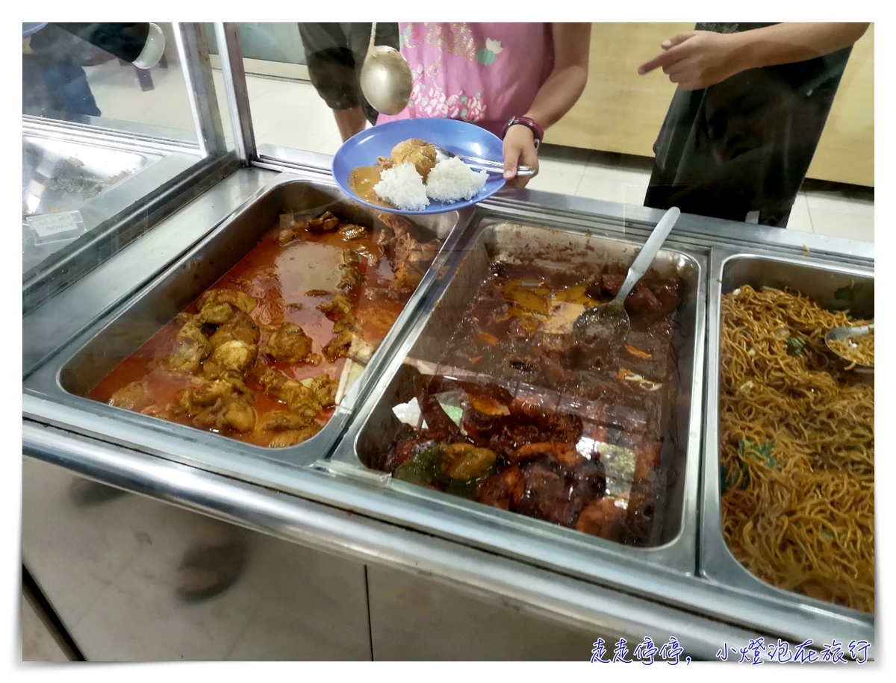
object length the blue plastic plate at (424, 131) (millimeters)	239
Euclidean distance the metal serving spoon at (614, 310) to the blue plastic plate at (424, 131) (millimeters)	366
